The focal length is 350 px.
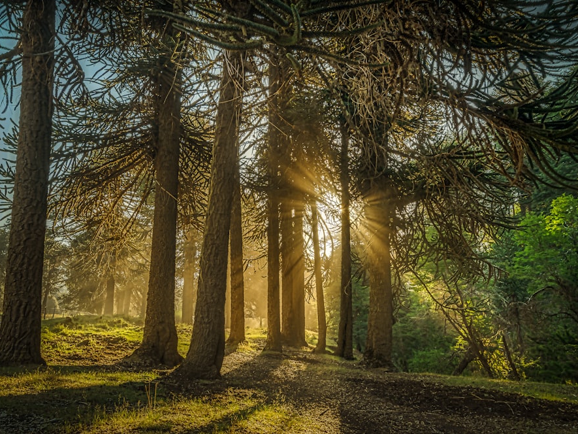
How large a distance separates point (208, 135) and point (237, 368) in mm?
6353

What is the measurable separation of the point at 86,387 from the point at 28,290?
2.38 m

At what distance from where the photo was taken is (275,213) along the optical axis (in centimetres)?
1284

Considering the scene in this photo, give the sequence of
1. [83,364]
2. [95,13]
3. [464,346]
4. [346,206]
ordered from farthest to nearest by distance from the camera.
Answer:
[464,346] → [346,206] → [83,364] → [95,13]

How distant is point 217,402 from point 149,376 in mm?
2199

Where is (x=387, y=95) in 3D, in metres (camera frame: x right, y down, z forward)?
(1.15, -1.41, 4.07)

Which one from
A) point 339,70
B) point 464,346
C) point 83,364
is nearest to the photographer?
point 339,70

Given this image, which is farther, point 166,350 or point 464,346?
point 464,346

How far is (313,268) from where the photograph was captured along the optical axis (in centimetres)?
1493

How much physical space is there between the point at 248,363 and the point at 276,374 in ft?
5.23

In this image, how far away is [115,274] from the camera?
1222 cm

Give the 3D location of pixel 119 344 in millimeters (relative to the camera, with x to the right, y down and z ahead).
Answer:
(-4996, 3757, 10217)

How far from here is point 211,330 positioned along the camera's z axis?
22.1 ft

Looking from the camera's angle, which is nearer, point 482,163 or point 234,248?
point 482,163

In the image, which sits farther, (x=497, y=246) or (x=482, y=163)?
(x=497, y=246)

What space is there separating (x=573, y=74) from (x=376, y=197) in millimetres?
6633

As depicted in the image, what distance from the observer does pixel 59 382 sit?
539cm

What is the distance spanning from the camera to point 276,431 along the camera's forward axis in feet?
14.1

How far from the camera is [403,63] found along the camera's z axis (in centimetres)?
352

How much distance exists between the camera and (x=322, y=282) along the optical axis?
14.4m

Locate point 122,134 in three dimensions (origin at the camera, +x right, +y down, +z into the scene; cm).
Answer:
(-430, -213, 897)

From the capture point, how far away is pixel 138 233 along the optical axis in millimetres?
11826

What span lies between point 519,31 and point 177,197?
8.79m
